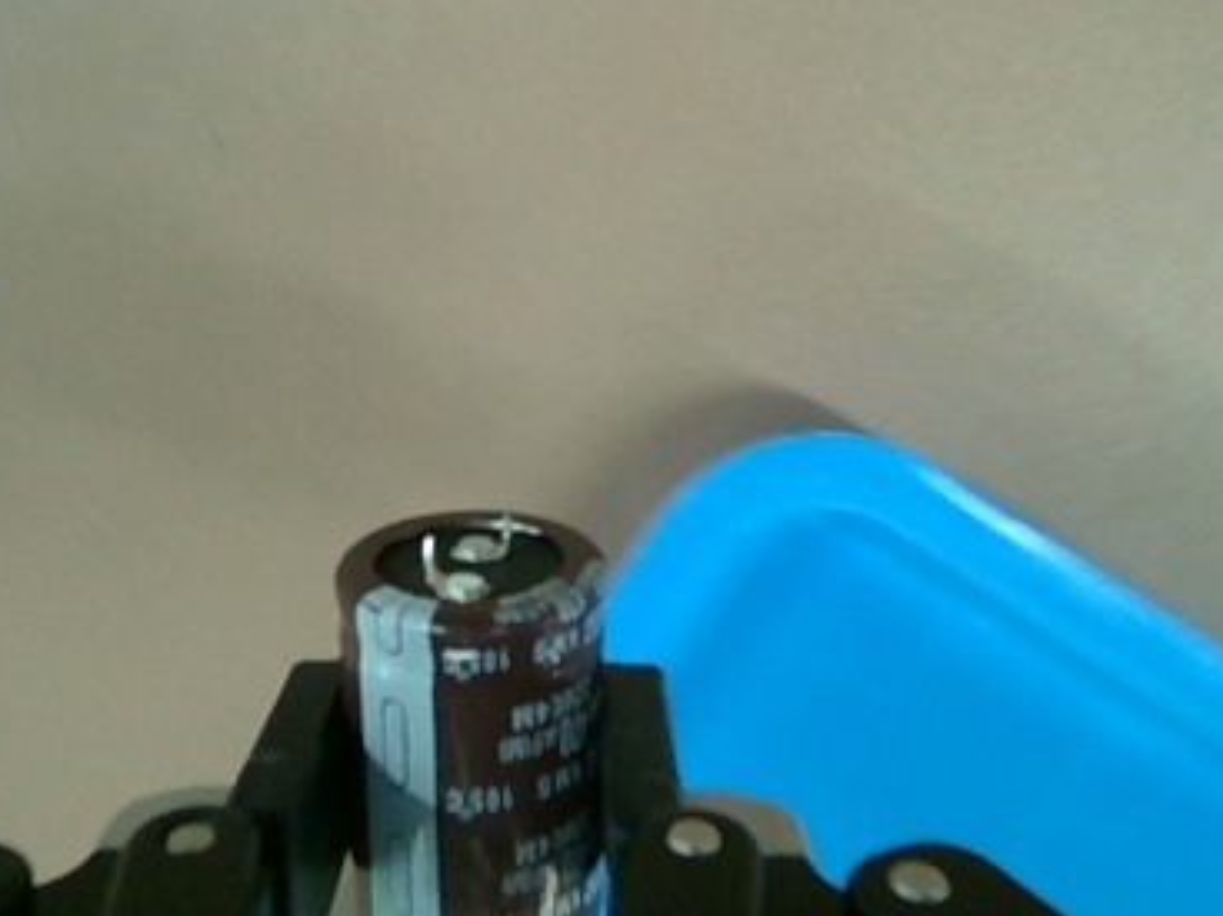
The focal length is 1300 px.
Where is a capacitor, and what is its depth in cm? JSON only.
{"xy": [471, 611], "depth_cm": 13.4}
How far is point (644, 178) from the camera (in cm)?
26.9
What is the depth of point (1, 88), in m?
0.281
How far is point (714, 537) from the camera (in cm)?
24.3
